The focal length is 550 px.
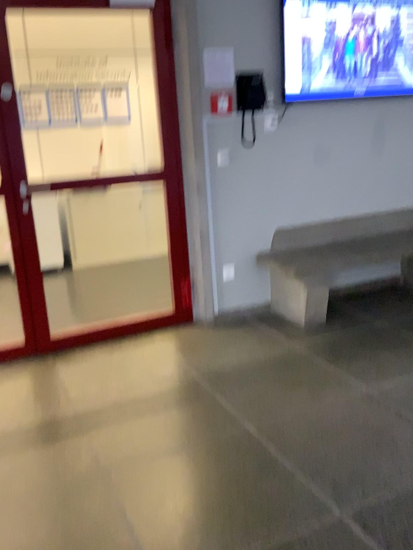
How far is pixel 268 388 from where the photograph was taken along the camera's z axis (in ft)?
9.46

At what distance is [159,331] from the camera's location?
3754 millimetres

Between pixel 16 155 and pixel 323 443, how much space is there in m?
2.35

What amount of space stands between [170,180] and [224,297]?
92 centimetres

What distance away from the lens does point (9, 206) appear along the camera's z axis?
10.9 feet

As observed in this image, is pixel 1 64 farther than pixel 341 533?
Yes

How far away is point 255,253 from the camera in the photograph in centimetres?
397

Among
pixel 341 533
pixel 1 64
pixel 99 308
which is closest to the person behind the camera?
pixel 341 533

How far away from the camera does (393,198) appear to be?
4.35 m

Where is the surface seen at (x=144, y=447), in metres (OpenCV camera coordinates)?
(-0.27, 0.75, 2.43)

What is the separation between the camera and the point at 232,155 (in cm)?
373

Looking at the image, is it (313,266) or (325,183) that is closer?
(313,266)

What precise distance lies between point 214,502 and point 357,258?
2157 mm

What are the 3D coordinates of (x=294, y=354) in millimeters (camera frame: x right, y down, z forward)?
(518, 468, 3272)

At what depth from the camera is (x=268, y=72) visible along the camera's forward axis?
12.1 ft

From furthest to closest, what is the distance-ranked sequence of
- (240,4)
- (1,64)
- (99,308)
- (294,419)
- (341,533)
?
(99,308)
(240,4)
(1,64)
(294,419)
(341,533)

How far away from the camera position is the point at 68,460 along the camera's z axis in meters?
2.36

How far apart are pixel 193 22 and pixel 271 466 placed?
2.65 m

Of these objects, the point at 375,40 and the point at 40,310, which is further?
the point at 375,40

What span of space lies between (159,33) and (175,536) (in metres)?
2.85

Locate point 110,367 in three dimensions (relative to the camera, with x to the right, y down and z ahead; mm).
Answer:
(-559, 539, 3244)

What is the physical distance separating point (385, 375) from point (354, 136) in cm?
194

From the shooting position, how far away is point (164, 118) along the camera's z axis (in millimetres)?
3590
